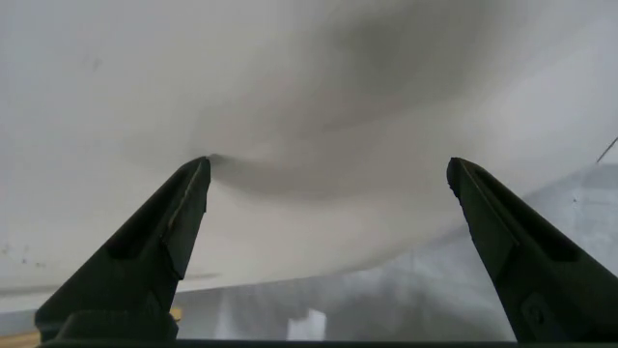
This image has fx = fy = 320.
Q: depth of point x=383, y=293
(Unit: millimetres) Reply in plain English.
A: It's 686 millimeters away.
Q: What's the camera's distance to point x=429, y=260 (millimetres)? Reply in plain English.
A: 645 millimeters from the camera.
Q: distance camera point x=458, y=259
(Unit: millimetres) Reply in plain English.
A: Depth: 615 millimeters.
